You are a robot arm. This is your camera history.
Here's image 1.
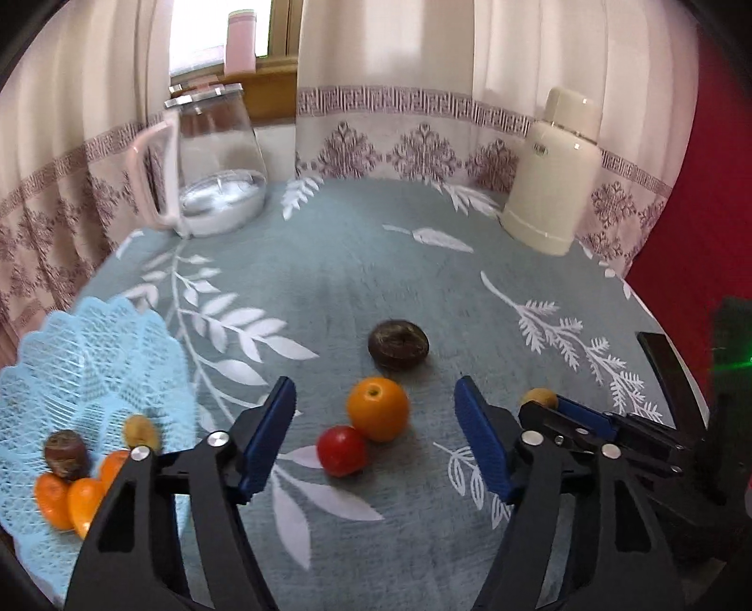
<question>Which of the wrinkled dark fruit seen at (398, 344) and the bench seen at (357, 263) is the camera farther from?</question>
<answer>bench</answer>
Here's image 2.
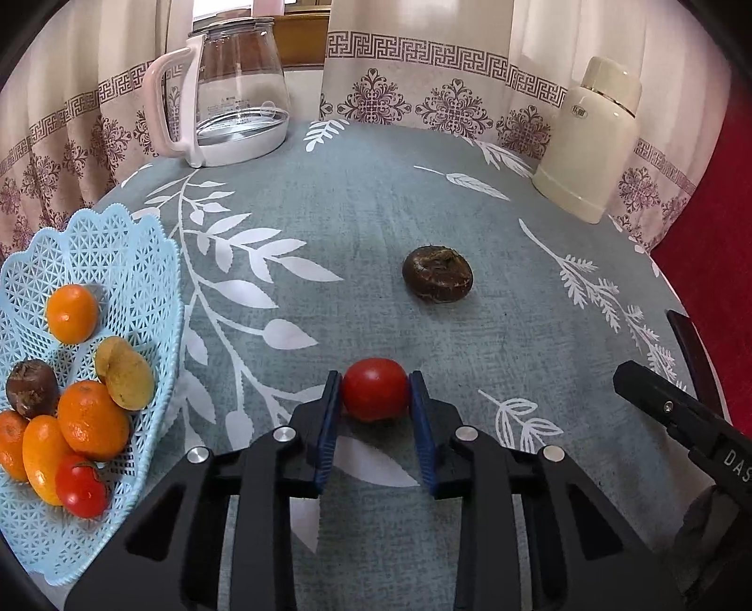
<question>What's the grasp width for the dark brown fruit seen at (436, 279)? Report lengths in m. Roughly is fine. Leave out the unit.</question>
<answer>0.04</answer>
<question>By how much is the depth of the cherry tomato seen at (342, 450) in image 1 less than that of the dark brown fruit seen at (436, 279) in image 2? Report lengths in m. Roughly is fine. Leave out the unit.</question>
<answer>0.02</answer>
